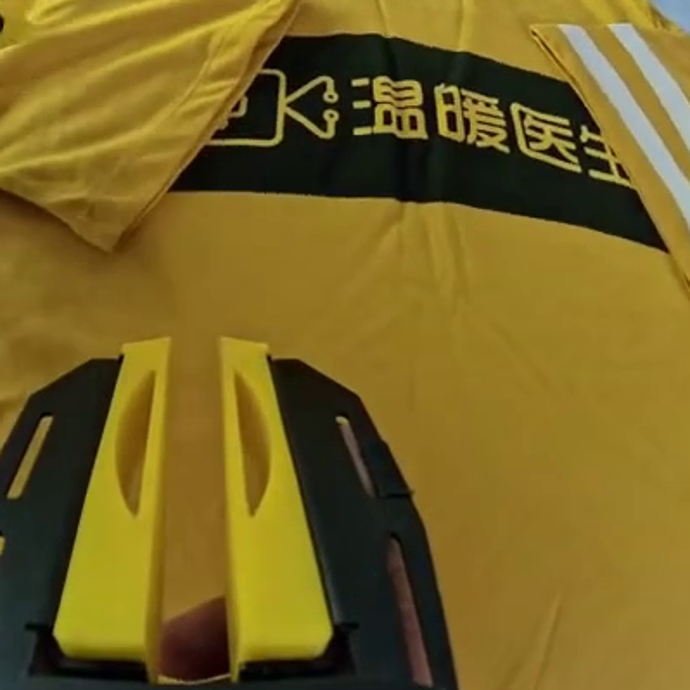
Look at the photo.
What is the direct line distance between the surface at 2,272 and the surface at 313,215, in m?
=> 0.159
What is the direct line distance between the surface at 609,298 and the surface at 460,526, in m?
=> 0.144
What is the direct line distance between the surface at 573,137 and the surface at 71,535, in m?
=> 0.328
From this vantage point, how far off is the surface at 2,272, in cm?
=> 19.6
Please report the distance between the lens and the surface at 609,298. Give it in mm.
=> 249
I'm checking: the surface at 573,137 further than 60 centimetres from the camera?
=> no
